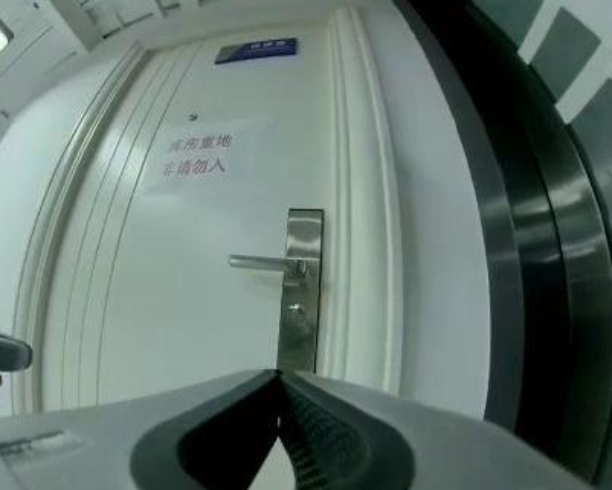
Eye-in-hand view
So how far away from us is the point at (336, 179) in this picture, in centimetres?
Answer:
46.0 centimetres
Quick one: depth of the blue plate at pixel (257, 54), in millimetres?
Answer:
665 millimetres
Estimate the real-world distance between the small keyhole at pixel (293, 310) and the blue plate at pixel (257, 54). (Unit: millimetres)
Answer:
842 millimetres
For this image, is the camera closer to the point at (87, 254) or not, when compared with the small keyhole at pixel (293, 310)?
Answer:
no
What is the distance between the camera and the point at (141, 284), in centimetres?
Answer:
44.5 centimetres
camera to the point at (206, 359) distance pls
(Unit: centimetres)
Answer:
39.3 centimetres
